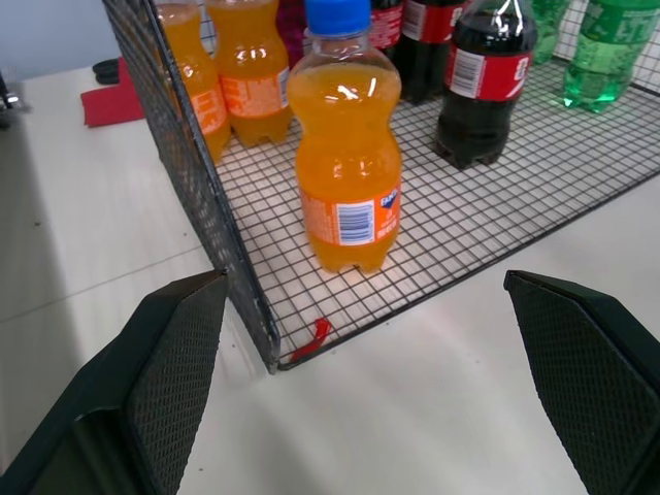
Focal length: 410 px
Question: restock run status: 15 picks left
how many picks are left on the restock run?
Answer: There are 15 picks left.

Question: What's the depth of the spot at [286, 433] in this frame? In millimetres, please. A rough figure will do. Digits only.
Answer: 202

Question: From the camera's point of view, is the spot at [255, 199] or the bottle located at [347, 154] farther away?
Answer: spot at [255, 199]

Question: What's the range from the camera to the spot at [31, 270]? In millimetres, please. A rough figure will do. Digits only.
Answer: 286

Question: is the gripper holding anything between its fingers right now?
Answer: No, it's empty.

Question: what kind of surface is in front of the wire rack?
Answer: It's a plain, smooth white surface.

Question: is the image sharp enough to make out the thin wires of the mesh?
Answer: Yes, the individual mesh wires are clear enough to see.

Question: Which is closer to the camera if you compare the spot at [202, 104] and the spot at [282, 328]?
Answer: spot at [282, 328]

